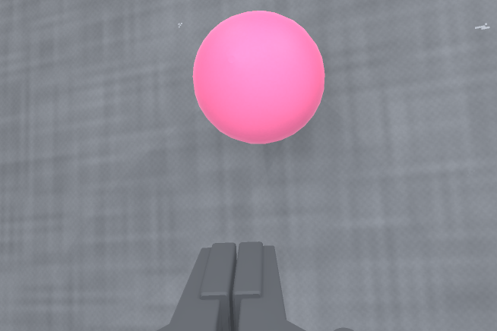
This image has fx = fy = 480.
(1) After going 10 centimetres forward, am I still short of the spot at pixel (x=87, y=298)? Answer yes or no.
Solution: No
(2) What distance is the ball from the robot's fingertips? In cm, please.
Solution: 5.8
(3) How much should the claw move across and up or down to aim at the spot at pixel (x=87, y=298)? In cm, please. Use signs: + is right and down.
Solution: -6.5, +3.7
